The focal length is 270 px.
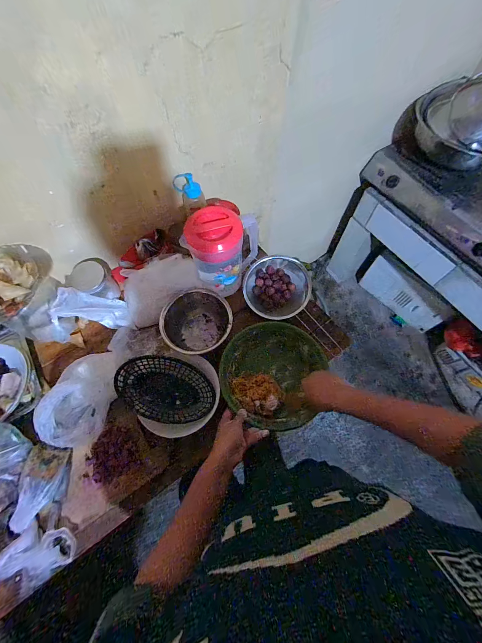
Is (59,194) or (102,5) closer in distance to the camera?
(102,5)

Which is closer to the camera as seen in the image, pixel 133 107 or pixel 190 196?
pixel 133 107

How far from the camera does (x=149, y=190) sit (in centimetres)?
68.6

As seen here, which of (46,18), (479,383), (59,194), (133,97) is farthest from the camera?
(479,383)

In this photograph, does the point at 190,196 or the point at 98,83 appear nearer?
the point at 98,83

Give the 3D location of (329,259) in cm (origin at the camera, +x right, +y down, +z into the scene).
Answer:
(56.1, -38.8, 168.2)

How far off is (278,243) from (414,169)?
819 mm

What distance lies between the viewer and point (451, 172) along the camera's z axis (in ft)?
3.24

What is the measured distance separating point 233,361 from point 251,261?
27.2 centimetres

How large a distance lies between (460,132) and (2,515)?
1711mm

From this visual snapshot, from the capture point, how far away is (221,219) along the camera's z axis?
0.58 meters

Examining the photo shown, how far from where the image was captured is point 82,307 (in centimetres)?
68.0

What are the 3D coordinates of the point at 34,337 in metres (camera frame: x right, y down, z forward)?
(-0.557, 0.043, 0.721)

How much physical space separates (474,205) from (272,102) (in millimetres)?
840

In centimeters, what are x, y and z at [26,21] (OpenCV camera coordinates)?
(-31.7, -44.3, 39.3)

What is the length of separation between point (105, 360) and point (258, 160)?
74.2 centimetres

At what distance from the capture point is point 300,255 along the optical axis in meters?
1.75

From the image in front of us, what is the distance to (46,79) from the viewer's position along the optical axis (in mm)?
450

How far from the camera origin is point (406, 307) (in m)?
1.55

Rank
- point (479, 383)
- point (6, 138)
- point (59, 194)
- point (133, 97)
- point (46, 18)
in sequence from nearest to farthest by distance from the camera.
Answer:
1. point (46, 18)
2. point (6, 138)
3. point (133, 97)
4. point (59, 194)
5. point (479, 383)

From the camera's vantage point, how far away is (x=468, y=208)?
3.244 ft

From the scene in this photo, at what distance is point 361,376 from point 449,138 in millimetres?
1087

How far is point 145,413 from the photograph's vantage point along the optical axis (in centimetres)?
57.6
